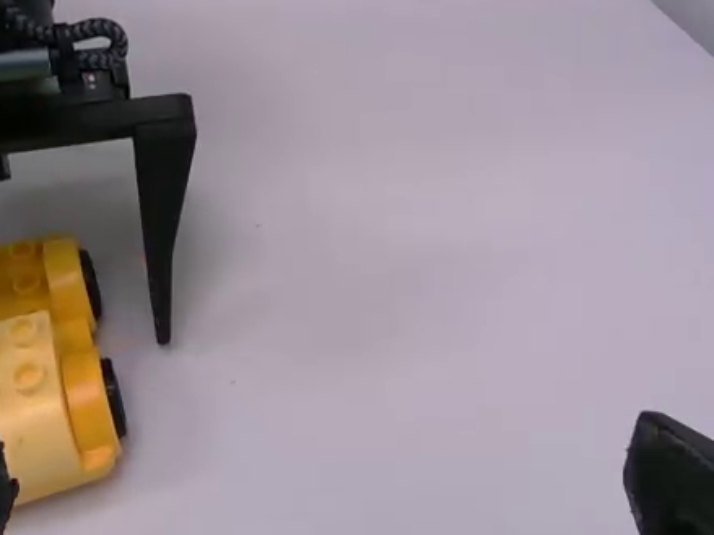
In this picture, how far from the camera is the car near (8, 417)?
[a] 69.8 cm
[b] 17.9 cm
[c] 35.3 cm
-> [b] 17.9 cm
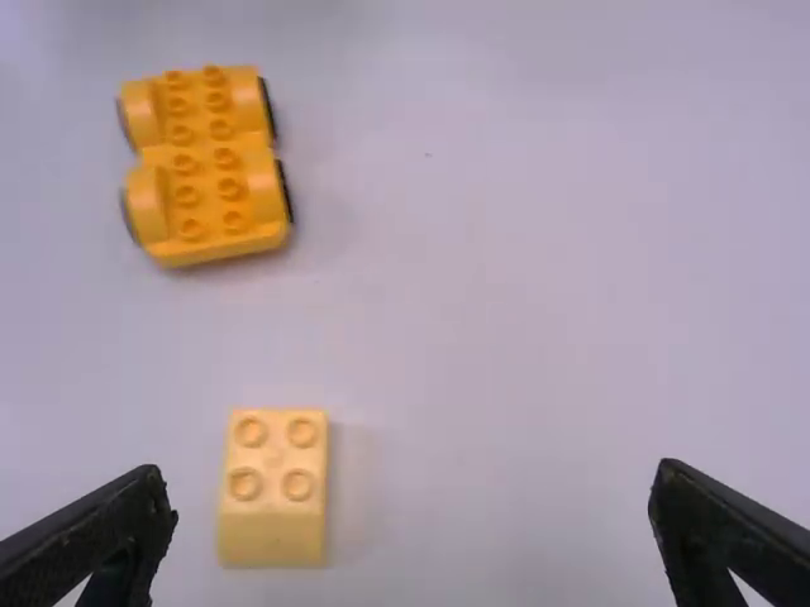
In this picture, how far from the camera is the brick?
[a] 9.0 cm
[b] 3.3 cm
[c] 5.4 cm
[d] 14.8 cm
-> [d] 14.8 cm
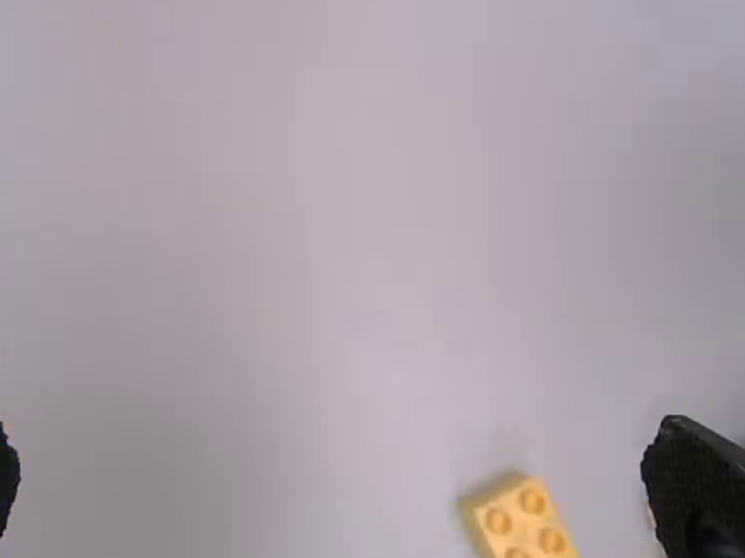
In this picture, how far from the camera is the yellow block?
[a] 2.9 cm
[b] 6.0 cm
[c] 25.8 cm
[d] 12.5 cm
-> [c] 25.8 cm
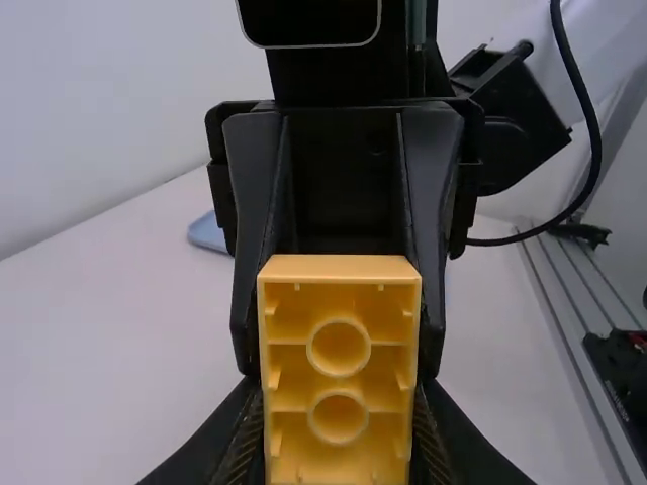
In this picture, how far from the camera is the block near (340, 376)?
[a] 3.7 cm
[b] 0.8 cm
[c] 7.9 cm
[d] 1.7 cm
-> [c] 7.9 cm
